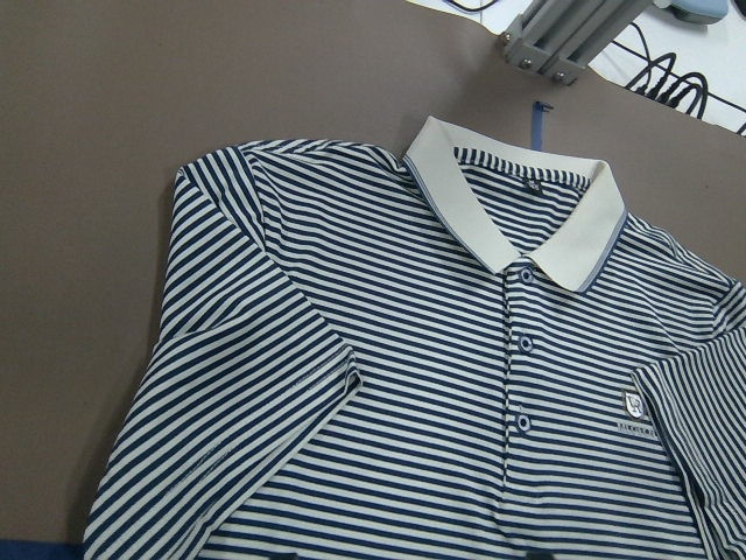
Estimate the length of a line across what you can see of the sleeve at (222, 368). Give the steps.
Actual span ≈ 10.0 cm
Edges: (154, 351), (346, 401)
Span in pixels = √((346 - 154)² + (401 - 351)²) = 198 px
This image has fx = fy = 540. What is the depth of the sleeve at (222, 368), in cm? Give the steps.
Depth = focal length · actual span / span in pixels = 540 · 10.0 / 198 = 27.3 cm
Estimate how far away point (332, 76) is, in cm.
36.5
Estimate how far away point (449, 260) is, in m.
0.345
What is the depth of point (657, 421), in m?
0.361
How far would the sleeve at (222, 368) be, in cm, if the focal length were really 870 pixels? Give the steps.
Depth = focal length · actual span / span in pixels = 870 · 10.0 / 198 = 43.9 cm
